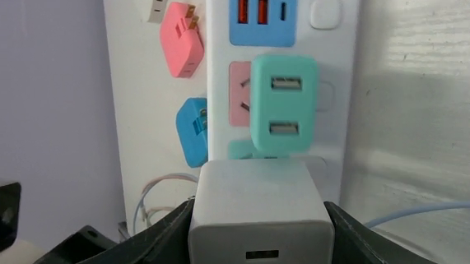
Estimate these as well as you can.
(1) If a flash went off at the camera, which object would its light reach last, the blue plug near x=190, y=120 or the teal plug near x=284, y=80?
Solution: The blue plug
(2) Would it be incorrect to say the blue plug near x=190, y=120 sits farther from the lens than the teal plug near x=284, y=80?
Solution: No
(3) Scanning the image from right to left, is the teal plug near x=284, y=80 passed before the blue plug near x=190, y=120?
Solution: Yes
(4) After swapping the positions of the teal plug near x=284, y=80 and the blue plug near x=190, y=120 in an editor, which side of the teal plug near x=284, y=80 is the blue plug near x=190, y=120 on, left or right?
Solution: Right
